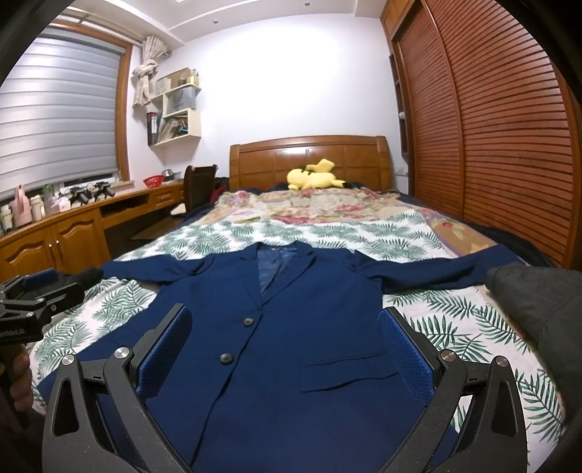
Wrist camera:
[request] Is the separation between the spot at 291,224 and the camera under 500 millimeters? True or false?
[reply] False
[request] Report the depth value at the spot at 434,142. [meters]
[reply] 1.045 meters
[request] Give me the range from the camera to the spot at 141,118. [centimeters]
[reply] 169.0 centimeters
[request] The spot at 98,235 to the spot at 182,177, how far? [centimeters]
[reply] 133.3 centimeters
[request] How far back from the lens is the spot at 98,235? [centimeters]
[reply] 100.9 centimeters
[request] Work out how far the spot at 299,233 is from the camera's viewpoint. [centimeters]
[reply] 86.3 centimeters
